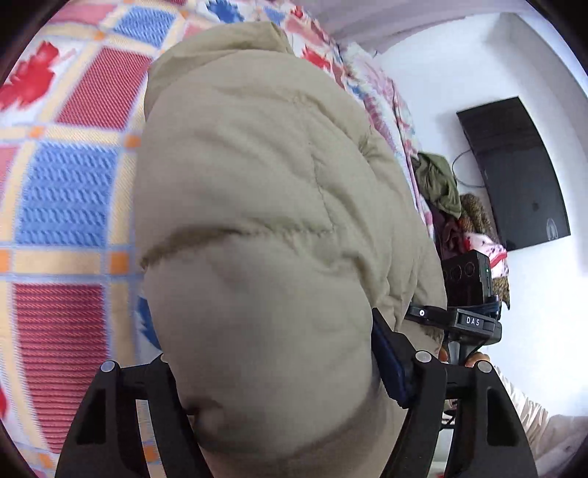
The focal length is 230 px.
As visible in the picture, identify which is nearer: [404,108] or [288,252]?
[288,252]

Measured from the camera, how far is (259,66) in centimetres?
9.5

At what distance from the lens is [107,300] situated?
0.391 ft

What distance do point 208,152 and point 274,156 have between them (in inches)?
1.05

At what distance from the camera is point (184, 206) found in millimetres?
74

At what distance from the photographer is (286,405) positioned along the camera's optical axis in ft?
0.216

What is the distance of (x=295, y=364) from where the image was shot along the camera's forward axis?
7.0 cm

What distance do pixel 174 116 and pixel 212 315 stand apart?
93 millimetres

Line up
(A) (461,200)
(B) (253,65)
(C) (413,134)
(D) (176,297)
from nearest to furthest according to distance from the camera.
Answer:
(D) (176,297) → (B) (253,65) → (A) (461,200) → (C) (413,134)

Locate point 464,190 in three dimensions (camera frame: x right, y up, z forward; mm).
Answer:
(841, 303, 872)

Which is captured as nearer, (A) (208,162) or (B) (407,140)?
(A) (208,162)

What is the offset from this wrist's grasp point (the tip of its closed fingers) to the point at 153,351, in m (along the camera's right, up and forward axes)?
(-0.106, -0.040, 0.002)

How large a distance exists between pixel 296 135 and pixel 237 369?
97mm

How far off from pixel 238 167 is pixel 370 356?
0.093 m

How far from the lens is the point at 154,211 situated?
7.8 centimetres

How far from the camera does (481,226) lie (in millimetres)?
584

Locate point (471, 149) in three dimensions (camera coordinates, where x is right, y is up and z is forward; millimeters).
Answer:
(879, 511, 797)

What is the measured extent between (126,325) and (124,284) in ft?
0.101

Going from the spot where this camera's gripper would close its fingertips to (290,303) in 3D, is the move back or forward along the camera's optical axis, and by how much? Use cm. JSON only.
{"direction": "back", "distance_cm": 5.7}

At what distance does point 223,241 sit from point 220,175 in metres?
0.025

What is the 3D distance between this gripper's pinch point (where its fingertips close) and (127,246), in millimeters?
140

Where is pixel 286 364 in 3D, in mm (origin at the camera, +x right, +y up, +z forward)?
(-3, -38, 69)

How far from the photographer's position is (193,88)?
0.088 metres

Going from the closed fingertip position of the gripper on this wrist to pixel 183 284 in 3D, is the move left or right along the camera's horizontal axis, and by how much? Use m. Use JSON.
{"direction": "left", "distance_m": 0.040}

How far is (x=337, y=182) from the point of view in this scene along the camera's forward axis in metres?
0.091

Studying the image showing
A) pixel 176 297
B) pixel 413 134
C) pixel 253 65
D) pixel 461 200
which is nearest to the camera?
pixel 176 297
